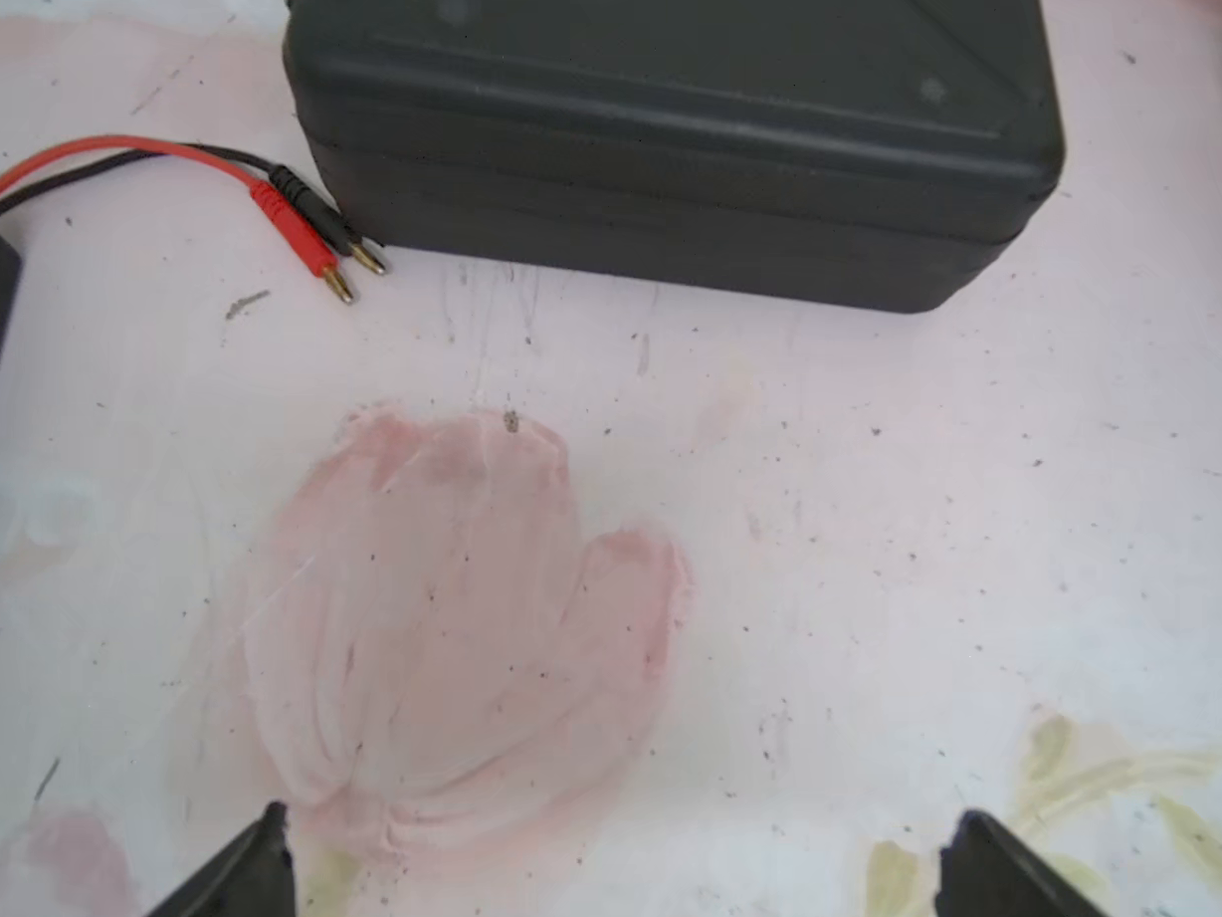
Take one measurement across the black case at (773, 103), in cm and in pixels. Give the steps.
Physical size ≈ 17.8 cm
Opposite edges: (296, 103), (1056, 103)
Size in the image = 1056 - 296 = 760 px
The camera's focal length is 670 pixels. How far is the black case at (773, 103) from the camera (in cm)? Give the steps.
Depth = focal length * physical size / size in the image = 670 * 17.8 / 760 = 15.7 cm
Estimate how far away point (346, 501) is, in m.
0.178
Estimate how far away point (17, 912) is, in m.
0.144
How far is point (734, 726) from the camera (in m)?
0.171
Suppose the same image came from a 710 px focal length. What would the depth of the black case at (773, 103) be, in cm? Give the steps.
Depth = focal length * physical size / size in the image = 710 * 17.8 / 760 = 16.6 cm
